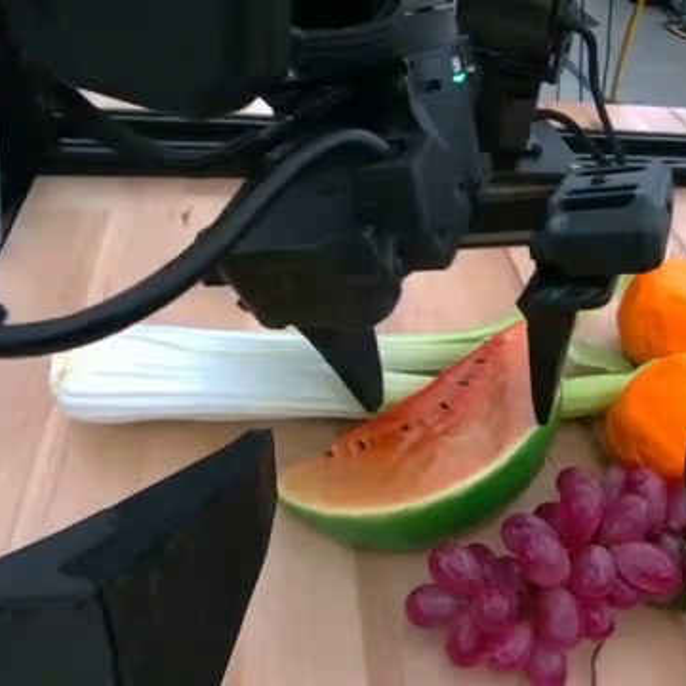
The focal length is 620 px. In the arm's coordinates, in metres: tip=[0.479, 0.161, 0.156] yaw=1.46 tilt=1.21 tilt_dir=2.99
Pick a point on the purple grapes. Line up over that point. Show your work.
Purple grapes: pixel (563, 553)
Going straight down, the gripper lands: below the image
Error right in the image ~ 0.049 m
Error up in the image ~ 0.049 m
Image right, in the arm's axes = (cos(yaw), sin(yaw)) = (cos(1.46), sin(1.46)) = (0.111, 0.994)
Image up, in the arm's axes = (-sin(yaw), cos(yaw)) = (-0.994, 0.111)
Move = error right * image right + error up * image up = 0.049 * (0.111, 0.994) + 0.049 * (-0.994, 0.111) = (-0.043, 0.054) m
Target = tip + move = (0.479, 0.161) + (-0.043, 0.054) = (0.436, 0.215) m
Length of the move = sqrt((-0.043)**2 + 0.054**2) = 0.069 m
Lined up to begin with (within 0.02 m)? 0.069 >= 0.02, so no
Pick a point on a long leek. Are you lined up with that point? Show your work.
Long leek: pixel (210, 372)
Going straight down, the gripper lands: below the image
Error right in the image ~ -0.102 m
Error up in the image ~ 0.136 m
Image right, in the arm's axes = (cos(yaw), sin(yaw)) = (cos(1.46), sin(1.46)) = (0.111, 0.994)
Image up, in the arm's axes = (-sin(yaw), cos(yaw)) = (-0.994, 0.111)
Move = error right * image right + error up * image up = -0.102 * (0.111, 0.994) + 0.136 * (-0.994, 0.111) = (-0.147, -0.086) m
Target = tip + move = (0.479, 0.161) + (-0.147, -0.086) = (0.332, 0.075) m
Length of the move = sqrt((-0.147)**2 + (-0.086)**2) = 0.170 m
Lined up (within 0.02 m)? 0.170 >= 0.02, so no
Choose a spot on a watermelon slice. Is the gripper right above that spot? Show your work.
Watermelon slice: pixel (422, 458)
Going straight down, the gripper lands: below the image
Error right in the image ~ -0.003 m
Error up in the image ~ 0.095 m
Image right, in the arm's axes = (cos(yaw), sin(yaw)) = (cos(1.46), sin(1.46)) = (0.111, 0.994)
Image up, in the arm's axes = (-sin(yaw), cos(yaw)) = (-0.994, 0.111)
Move = error right * image right + error up * image up = -0.003 * (0.111, 0.994) + 0.095 * (-0.994, 0.111) = (-0.095, 0.008) m
Target = tip + move = (0.479, 0.161) + (-0.095, 0.008) = (0.384, 0.169) m
Length of the move = sqrt((-0.095)**2 + 0.008**2) = 0.095 m
Lined up (within 0.02 m)? 0.095 >= 0.02, so no
